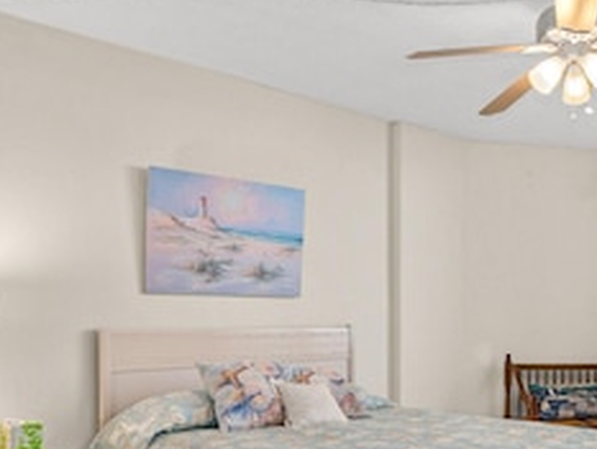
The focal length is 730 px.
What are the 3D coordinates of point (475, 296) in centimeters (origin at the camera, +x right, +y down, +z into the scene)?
(137, 55, 542)

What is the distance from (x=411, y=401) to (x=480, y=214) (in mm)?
1571

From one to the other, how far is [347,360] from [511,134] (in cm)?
214

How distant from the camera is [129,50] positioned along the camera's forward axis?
13.8ft

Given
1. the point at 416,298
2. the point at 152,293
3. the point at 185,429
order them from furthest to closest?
the point at 416,298
the point at 152,293
the point at 185,429

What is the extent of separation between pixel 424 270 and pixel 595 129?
1.62m

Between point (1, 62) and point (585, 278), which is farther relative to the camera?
point (585, 278)

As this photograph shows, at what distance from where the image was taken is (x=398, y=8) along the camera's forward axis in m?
3.39

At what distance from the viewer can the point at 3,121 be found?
12.5ft

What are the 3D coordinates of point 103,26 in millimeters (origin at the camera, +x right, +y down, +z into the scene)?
(-886, -920, 3927)

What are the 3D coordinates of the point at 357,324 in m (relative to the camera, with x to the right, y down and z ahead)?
(0.42, 0.68, 4.86)

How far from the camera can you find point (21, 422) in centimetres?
337

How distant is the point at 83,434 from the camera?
3816 mm

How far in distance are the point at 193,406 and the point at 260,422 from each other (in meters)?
0.33

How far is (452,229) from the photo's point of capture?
5396 mm

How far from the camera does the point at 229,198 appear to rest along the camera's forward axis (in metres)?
4.39

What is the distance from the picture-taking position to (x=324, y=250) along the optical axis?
188 inches

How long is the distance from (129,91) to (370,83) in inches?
52.0

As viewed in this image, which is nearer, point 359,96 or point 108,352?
point 108,352

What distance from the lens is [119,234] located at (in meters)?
4.08

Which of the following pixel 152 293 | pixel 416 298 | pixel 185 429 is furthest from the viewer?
pixel 416 298

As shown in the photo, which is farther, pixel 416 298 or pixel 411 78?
pixel 416 298

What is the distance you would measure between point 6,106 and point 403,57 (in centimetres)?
193
